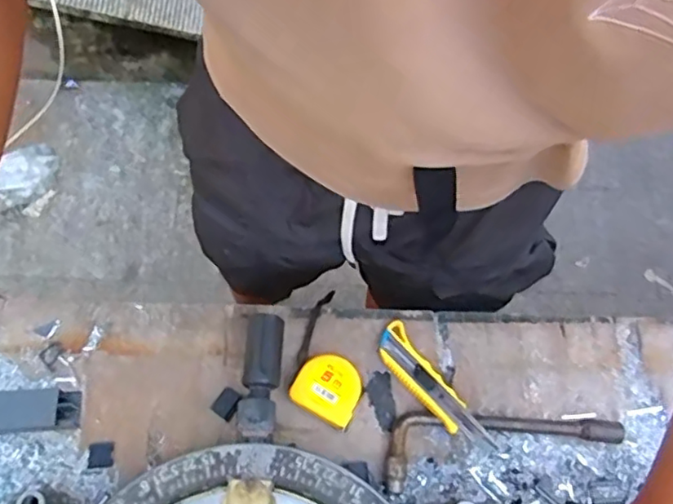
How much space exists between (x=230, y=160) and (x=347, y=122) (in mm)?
333

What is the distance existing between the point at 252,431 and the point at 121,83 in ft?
4.427

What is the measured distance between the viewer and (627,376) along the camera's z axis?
0.688m

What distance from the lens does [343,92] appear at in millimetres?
335

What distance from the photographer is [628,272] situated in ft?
4.932

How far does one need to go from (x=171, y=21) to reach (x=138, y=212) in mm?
479

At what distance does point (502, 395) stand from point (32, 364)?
52.3cm

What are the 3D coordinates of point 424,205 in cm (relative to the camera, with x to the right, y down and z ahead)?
(6.8, -3.5, 48.1)

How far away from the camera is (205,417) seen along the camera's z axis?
648 millimetres

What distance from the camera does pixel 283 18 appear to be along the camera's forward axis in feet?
0.951

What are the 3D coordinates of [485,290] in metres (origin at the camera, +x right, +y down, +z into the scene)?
(0.192, 0.052, 0.793)

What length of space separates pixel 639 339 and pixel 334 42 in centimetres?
56.0

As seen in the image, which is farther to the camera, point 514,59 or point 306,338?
point 306,338

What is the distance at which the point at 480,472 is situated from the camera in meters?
0.641

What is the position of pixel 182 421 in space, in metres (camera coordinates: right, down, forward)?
(-0.166, 0.183, 0.643)

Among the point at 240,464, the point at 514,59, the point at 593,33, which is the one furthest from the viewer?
the point at 240,464

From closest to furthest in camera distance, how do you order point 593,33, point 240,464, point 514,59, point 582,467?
point 593,33 < point 514,59 < point 240,464 < point 582,467

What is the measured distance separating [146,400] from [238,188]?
0.835 ft

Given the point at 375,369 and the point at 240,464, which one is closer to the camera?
the point at 240,464

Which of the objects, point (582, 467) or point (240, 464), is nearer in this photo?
point (240, 464)

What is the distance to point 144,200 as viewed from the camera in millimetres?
1546

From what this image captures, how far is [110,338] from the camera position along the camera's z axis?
67.8 cm

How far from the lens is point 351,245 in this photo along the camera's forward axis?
0.686m
